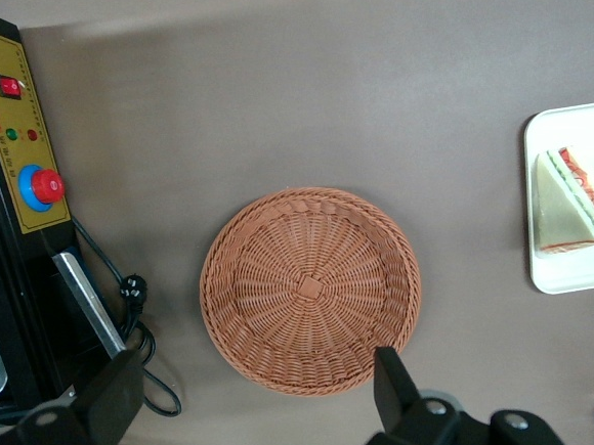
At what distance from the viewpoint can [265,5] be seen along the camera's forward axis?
1.676 feet

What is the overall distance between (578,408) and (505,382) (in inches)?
5.07

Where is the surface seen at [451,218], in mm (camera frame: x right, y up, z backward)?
(220, 6, -560)

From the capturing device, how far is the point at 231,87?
1.740ft

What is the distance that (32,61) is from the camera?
528 mm

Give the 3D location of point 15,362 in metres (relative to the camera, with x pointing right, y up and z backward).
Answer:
(-0.309, -0.154, -0.446)

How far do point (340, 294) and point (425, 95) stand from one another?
0.298m

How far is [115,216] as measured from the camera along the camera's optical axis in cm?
56.6

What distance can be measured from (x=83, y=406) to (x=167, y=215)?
0.473 meters

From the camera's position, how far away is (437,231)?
1.851 feet

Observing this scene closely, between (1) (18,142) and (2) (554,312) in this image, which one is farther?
(2) (554,312)

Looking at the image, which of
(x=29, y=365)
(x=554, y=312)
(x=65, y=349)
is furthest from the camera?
(x=554, y=312)

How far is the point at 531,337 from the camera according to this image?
0.593 m

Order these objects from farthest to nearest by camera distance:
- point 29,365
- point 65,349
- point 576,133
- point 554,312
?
point 554,312 → point 576,133 → point 65,349 → point 29,365

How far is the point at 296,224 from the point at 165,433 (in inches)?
15.67

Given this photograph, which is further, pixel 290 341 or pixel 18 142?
pixel 290 341

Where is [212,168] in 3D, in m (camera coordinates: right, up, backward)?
(-0.116, 0.075, -0.551)

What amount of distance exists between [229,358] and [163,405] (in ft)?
0.558

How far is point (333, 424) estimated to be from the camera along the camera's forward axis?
62.4 centimetres

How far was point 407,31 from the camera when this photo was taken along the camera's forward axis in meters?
0.513

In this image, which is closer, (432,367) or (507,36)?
(507,36)

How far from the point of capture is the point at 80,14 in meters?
0.517

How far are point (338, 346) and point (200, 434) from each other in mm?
267
